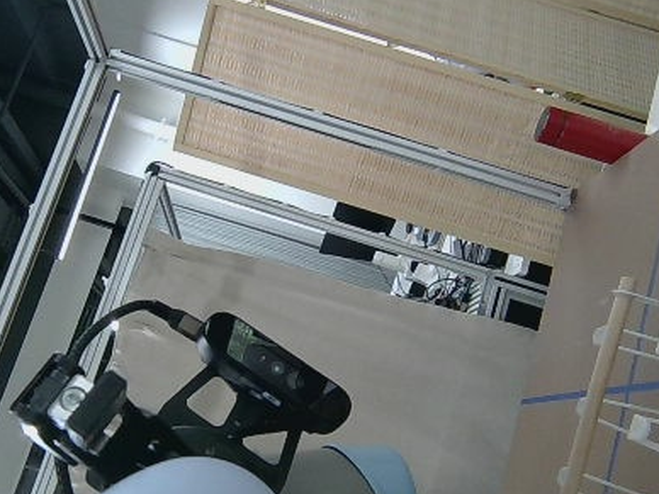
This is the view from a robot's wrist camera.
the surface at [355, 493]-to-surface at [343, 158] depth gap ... 1.51 m
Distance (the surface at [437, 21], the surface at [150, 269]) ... 0.96 m
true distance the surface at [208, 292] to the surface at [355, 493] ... 1.55 m
